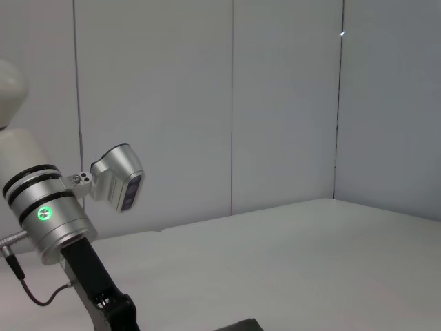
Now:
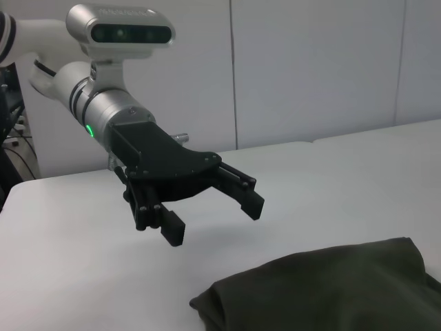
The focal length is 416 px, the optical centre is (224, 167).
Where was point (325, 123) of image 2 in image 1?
[172, 213]
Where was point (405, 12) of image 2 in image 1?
[232, 121]
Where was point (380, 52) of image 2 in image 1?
[215, 152]
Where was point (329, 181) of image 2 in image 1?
[175, 265]
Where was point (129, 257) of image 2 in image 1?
out of view
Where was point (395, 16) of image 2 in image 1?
[224, 124]
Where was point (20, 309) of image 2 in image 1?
out of view
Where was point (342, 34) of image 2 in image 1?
[182, 136]
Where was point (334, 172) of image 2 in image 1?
[179, 257]
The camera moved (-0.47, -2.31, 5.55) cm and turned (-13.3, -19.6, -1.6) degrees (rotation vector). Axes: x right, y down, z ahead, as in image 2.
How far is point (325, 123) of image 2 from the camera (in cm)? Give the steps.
Match in image 1: (172, 213)
Lens distortion: small
With the camera's turn undone = (172, 213) rotated by (13.3, 19.6, 1.6) degrees = (317, 116)
Parallax in x = 317 - 325 = -8 px, too small to triangulate
Depth ≈ 91.5 cm
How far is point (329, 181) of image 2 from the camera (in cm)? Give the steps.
Match in image 1: (175, 265)
Lens distortion: small
With the camera's turn undone = (175, 265) rotated by (13.3, 19.6, 1.6) degrees = (318, 167)
Parallax in y = 167 - 181 = -14 px
Pixels from centre = 167 - 167 = 0 px
Depth = (focal length × move down - pixels from centre × move ahead) / parallax = (416 × (-2.31) - 0 × 5.55) / (-14) = (-960.96 - 0) / (-14) = -960.96 / (-14) = 68.6 cm
